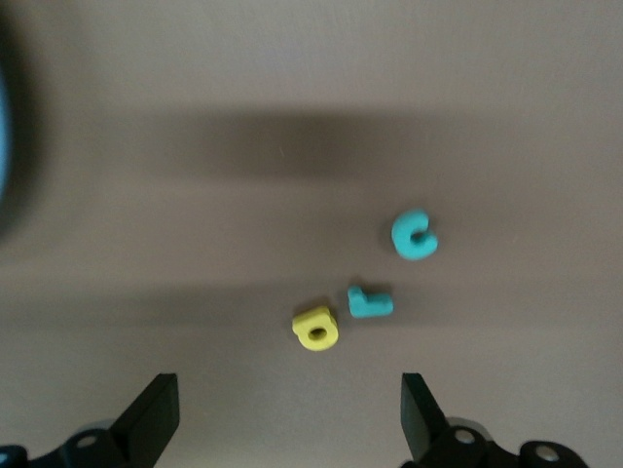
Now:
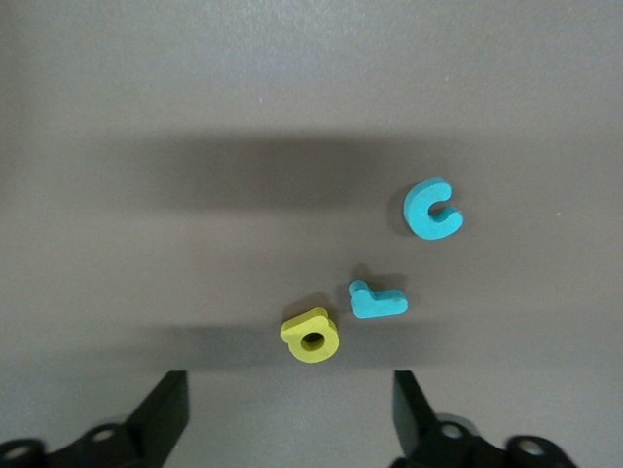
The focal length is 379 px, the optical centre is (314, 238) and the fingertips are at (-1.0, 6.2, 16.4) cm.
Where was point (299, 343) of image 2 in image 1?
[306, 335]
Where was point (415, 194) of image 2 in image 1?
[401, 220]
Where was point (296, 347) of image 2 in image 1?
[304, 337]
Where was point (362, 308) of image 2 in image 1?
[357, 309]
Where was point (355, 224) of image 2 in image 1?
[353, 243]
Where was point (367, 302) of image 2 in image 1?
[361, 304]
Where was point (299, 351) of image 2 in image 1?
[306, 341]
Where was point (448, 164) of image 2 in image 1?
[427, 198]
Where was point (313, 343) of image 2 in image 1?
[317, 335]
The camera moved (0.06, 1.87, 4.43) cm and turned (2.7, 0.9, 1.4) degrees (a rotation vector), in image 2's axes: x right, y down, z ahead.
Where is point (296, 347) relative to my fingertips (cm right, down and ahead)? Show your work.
Same point in image 1: (304, 337)
Lens distortion: small
With the camera's turn undone = (304, 337) rotated by (-2.7, -0.9, -1.4) degrees = (301, 357)
Shift in y = 357 − 347 = 10 px
Pixels from centre = 357 − 238 = 119 px
Depth = (focal length × move down − pixels from centre × move ahead) / shift = (379 × 1.87 − 119 × 4.43) / 10 = (708.73 − 527.17) / 10 = 181.56 / 10 = 18.2 cm
Right of the camera = (x − centre x) × depth / focal length = (296 − 314) × 18.2 / 379 = -0.9 cm
Down from the camera = (y − centre y) × depth / focal length = (347 − 238) × 18.2 / 379 = 5.2 cm
Offset = (right, down, depth) − fingertips = (-0.9, 5.2, 18.2) − (-1.0, 6.2, 16.4) = (0.1, -1.0, 1.8) cm
Between the fingers? no
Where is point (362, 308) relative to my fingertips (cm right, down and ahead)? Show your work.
Same point in image 1: (357, 309)
Lens distortion: small
With the camera's turn undone = (357, 309) rotated by (-2.7, -0.9, -1.4) degrees = (353, 327)
Shift in y = 327 − 308 = 19 px
Pixels from centre = 327 − 238 = 89 px
Depth = (focal length × move down − pixels from centre × move ahead) / shift = (379 × 1.87 − 89 × 4.43) / 19 = (708.73 − 394.27) / 19 = 314.46 / 19 = 16.6 cm
Right of the camera = (x − centre x) × depth / focal length = (362 − 314) × 16.6 / 379 = 2.1 cm
Down from the camera = (y − centre y) × depth / focal length = (308 − 238) × 16.6 / 379 = 3.1 cm
Offset = (right, down, depth) − fingertips = (2.1, 3.1, 16.6) − (-1.0, 6.2, 16.4) = (3.1, -3.1, 0.2) cm
Between the fingers? no
